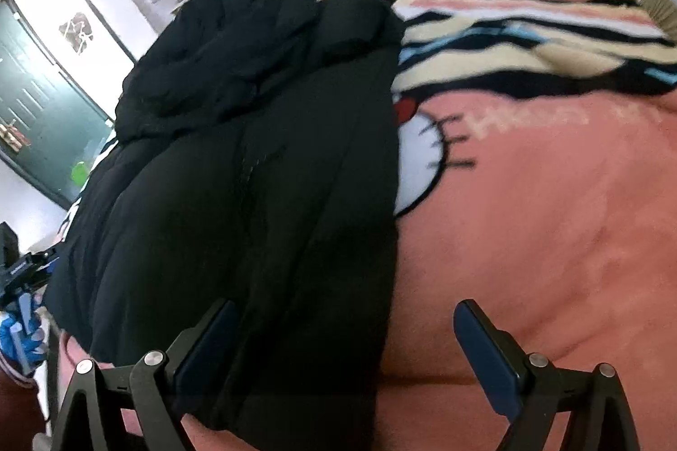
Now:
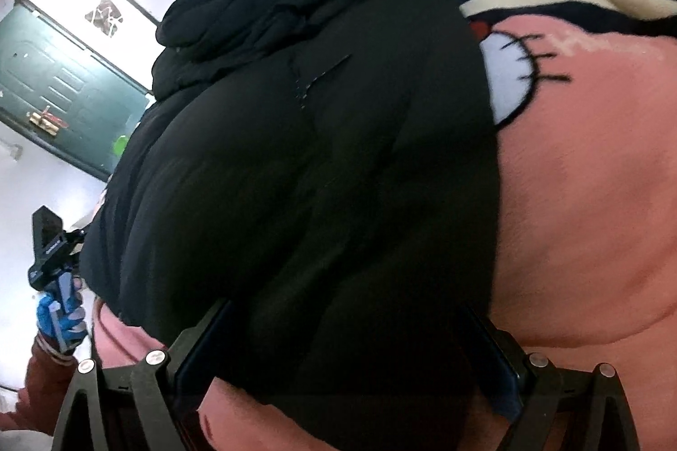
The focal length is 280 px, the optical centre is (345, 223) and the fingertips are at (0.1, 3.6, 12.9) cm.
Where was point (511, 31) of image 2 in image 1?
[433, 113]
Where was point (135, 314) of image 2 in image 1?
[109, 354]
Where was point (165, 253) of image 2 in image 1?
[137, 308]
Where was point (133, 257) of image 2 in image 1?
[107, 310]
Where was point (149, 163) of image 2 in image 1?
[117, 216]
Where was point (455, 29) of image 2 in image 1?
[377, 118]
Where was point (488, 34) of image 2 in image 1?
[412, 115]
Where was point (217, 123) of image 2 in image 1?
[176, 191]
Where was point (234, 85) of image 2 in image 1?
[191, 152]
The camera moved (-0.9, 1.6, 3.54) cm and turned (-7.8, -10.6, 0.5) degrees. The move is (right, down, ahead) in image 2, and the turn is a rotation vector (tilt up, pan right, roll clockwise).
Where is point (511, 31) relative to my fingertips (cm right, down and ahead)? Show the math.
Same point in image 1: (433, 113)
Lens distortion: too large to triangulate
Depth by eye ≈ 11.8 cm
Right of the camera ≈ 10.1 cm
Down from the camera ≈ -11.7 cm
From the fingertips = (right, down, depth) - fingertips = (10.1, -11.7, 11.8) - (0.1, 3.6, 12.9) = (10.0, -15.3, -1.1) cm
Between the fingers? no
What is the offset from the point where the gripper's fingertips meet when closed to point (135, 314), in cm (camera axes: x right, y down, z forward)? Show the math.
Same point in image 1: (109, 354)
Lens distortion: too large to triangulate
Depth by eye ≈ 13.6 cm
Right of the camera ≈ -13.6 cm
Down from the camera ≈ 5.9 cm
From the fingertips = (right, down, depth) - fingertips = (-13.6, 5.9, 13.6) - (0.1, 3.6, 12.9) = (-13.7, 2.3, 0.7) cm
Between the fingers? no
